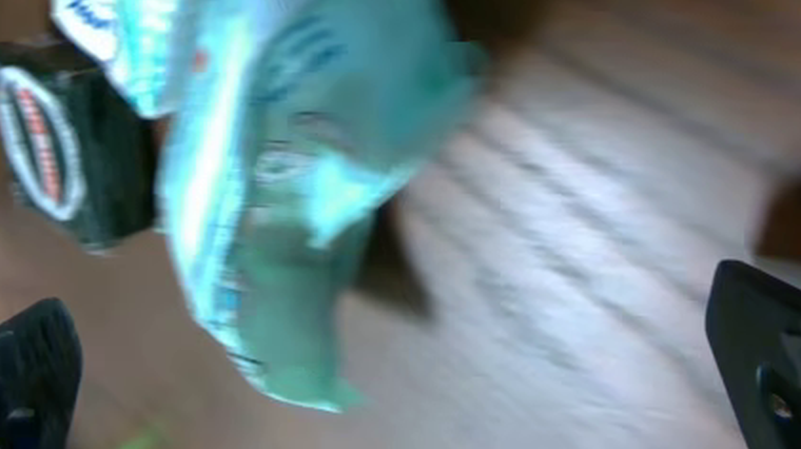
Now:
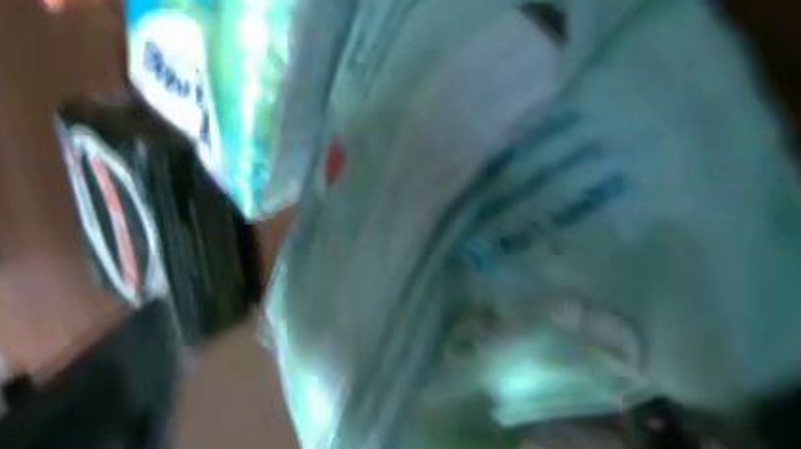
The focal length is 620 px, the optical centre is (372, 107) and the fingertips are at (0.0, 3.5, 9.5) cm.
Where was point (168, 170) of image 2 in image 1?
[85, 97]
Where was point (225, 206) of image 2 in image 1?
[130, 120]
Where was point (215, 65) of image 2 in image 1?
[123, 3]
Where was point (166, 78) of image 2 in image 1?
[85, 18]
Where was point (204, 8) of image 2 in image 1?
out of view
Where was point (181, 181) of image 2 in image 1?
[96, 109]
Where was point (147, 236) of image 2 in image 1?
[67, 153]
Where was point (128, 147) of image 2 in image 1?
[51, 77]
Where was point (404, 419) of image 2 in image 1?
[242, 229]
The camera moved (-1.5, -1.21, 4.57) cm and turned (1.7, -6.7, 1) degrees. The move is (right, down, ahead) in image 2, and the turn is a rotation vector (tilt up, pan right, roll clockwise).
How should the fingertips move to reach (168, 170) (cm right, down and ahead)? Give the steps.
Same point in image 1: (85, 97)
Lens distortion: small
Without the rotation = (85, 97) rotated by (-1.7, 6.7, -1) degrees = (169, 120)
Shift in y = 120 - 170 = -50 px
Pixels from centre = 120 - 107 = 13 px
Depth = (focal length × move down - pixels from centre × move ahead) / shift = (620 × (-1.21) - 13 × 4.57) / (-50) = (-750.2 - 59.41) / (-50) = -809.61 / (-50) = 16.2 cm
Right of the camera = (x - centre x) × depth / focal length = (168 - 372) × 16.2 / 620 = -5.3 cm
Down from the camera = (y - centre y) × depth / focal length = (170 - 107) × 16.2 / 620 = 1.6 cm
Offset = (right, down, depth) - fingertips = (-5.3, 1.6, 16.2) - (0.0, 3.5, 9.5) = (-5.3, -1.9, 6.7) cm
Would the fingertips close on that exact spot? no
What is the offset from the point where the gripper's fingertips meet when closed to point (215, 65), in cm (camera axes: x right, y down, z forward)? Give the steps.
Same point in image 1: (123, 3)
Lens distortion: small
Without the rotation = (123, 3) rotated by (-1.7, 6.7, -1) degrees = (203, 29)
Shift in y = 29 - 65 = -36 px
Pixels from centre = 29 - 107 = -78 px
Depth = (focal length × move down - pixels from centre × move ahead) / shift = (620 × (-1.21) - (-78) × 4.57) / (-36) = (-750.2 - (-356.46)) / (-36) = -393.74 / (-36) = 10.9 cm
Right of the camera = (x - centre x) × depth / focal length = (215 - 372) × 10.9 / 620 = -2.8 cm
Down from the camera = (y - centre y) × depth / focal length = (65 - 107) × 10.9 / 620 = -0.7 cm
Offset = (right, down, depth) - fingertips = (-2.8, -0.7, 10.9) - (0.0, 3.5, 9.5) = (-2.8, -4.2, 1.4) cm
Would the fingertips close on that exact spot? no
